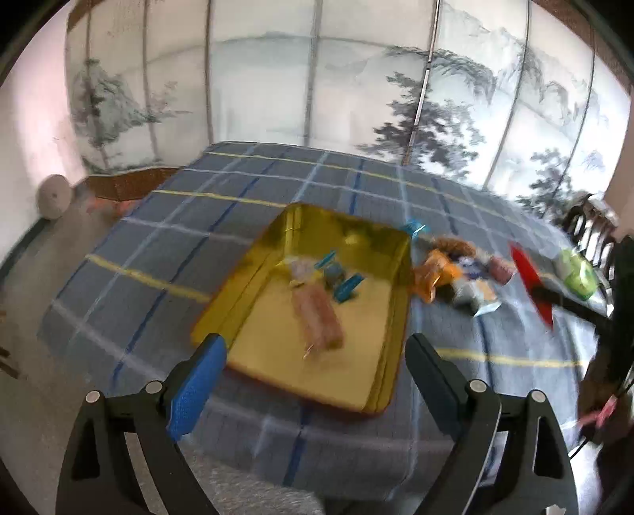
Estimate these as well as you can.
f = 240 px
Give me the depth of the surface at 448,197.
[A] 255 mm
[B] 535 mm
B
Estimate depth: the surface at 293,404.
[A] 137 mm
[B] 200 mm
B
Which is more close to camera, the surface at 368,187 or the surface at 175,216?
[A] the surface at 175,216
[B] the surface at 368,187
A
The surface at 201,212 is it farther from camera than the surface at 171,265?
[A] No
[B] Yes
B
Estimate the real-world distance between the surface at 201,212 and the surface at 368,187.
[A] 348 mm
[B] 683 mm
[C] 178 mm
A
